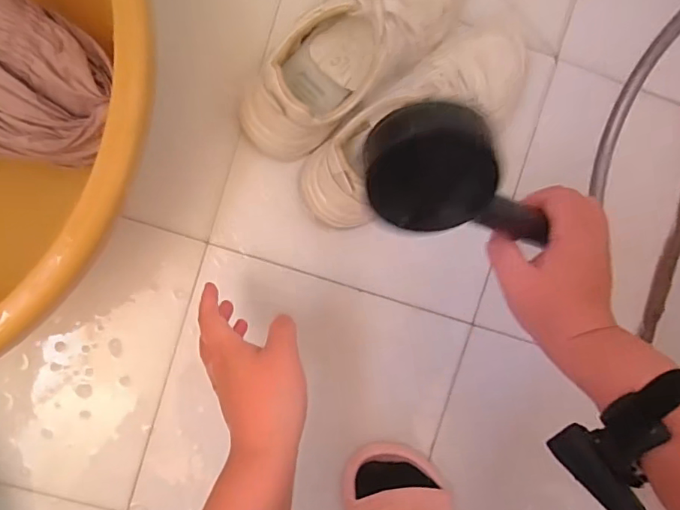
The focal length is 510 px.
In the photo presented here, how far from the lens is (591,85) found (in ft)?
1.821

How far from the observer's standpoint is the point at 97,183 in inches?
12.29

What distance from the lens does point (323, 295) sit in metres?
0.551

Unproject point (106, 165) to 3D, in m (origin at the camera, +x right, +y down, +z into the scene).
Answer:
(-0.149, -0.056, 0.314)

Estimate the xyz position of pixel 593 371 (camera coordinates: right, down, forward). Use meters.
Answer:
(0.175, 0.084, 0.372)

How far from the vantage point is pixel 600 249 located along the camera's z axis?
41.0cm

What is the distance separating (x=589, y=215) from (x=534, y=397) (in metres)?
0.237

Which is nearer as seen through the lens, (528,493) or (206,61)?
(206,61)

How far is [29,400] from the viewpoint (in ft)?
1.533

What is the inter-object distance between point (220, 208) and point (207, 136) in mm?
73

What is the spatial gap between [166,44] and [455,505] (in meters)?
0.576

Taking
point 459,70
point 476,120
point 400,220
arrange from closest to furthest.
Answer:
point 476,120 → point 400,220 → point 459,70

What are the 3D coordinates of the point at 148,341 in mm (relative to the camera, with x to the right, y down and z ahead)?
(-200, 91, 502)

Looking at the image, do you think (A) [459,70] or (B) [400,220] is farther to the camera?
(A) [459,70]

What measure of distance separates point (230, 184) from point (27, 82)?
19.6 centimetres

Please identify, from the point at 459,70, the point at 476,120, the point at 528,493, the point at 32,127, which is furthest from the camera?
the point at 528,493

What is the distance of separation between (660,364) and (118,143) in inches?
15.08

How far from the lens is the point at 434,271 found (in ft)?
1.827

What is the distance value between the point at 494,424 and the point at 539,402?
0.052 meters

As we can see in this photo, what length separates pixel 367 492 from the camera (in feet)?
1.698

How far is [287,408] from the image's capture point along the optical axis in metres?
0.336

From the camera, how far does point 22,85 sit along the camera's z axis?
38.9cm

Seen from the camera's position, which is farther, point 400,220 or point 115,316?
point 115,316
